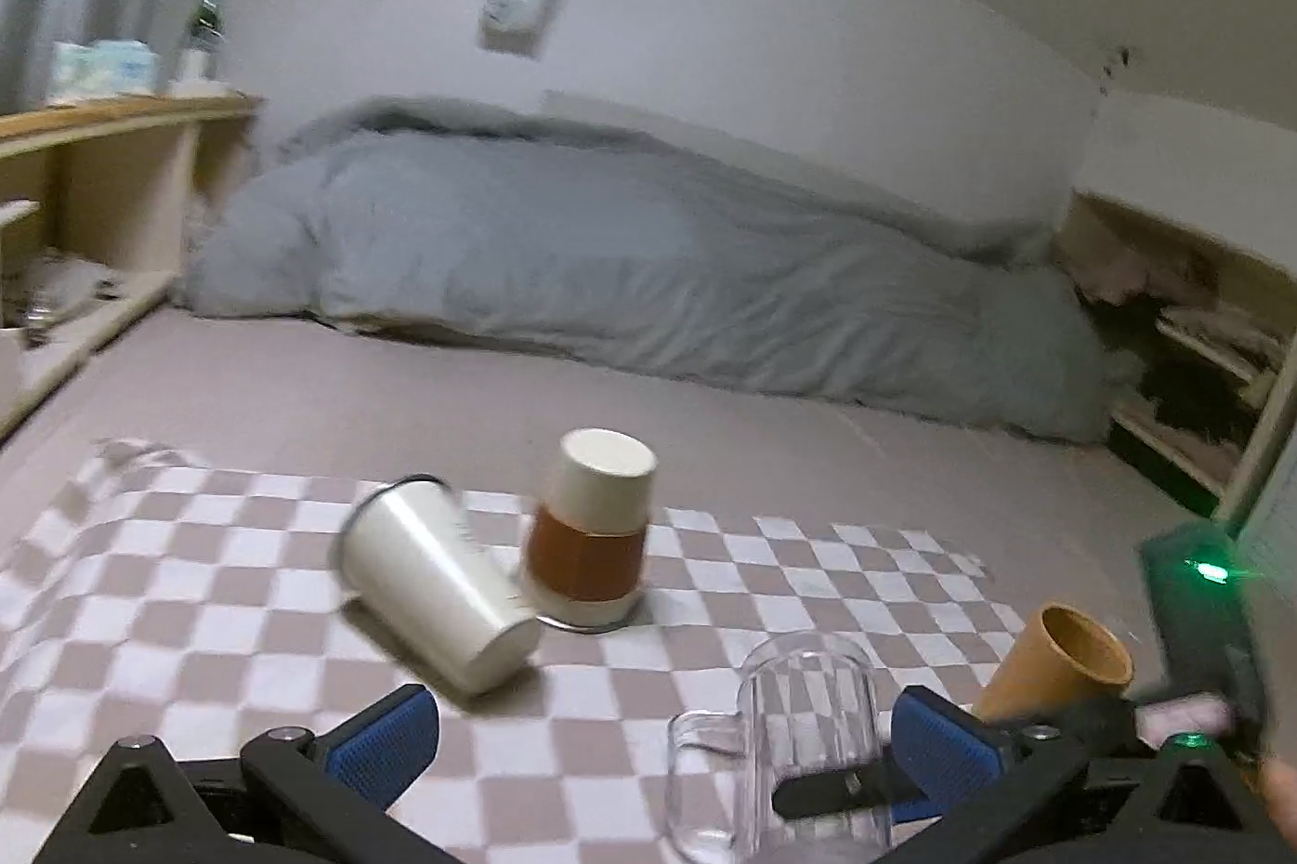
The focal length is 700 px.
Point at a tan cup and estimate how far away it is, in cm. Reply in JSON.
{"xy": [582, 554], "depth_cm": 39.6}
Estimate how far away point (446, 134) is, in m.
1.04
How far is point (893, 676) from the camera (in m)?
0.45
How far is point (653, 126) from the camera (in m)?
1.22
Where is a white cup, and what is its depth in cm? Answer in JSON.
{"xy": [407, 554], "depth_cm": 33.8}
